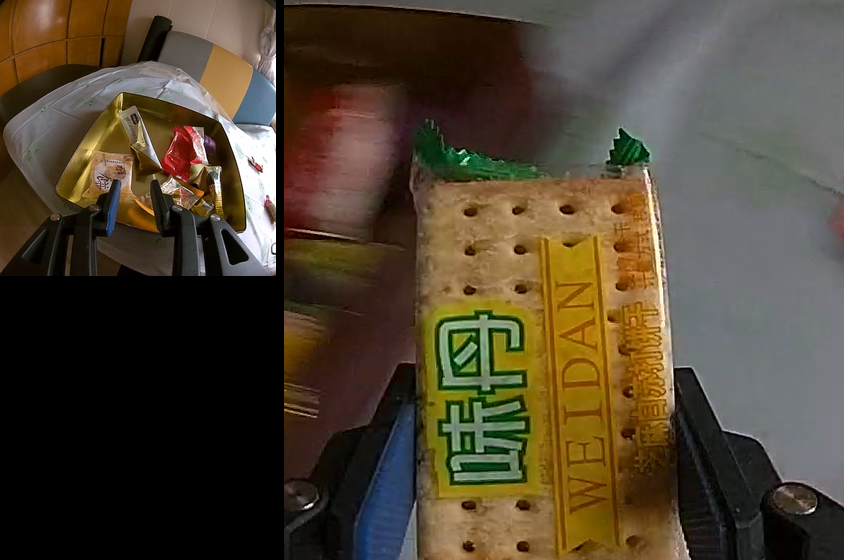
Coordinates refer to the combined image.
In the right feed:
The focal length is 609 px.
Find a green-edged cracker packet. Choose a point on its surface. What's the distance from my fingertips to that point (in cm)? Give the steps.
Where the fingertips would meet: at (547, 388), depth ≈ 12.9 cm
Green-edged cracker packet: at (544, 390), depth ≈ 10.3 cm
Forward = object depth - fingertip depth = 10.3 - 12.9 = -2.6 cm
Right of the fingertips ≈ -0.1 cm
Down from the fingertips ≈ -0.7 cm
Straight-line distance = sqrt(forward^2 + right^2 + down^2) = sqrt((-2.6)^2 + (-0.1)^2 + (-0.7)^2) = 2.7 cm
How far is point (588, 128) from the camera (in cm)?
31.8
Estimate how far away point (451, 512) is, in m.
0.096
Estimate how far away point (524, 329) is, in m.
0.107
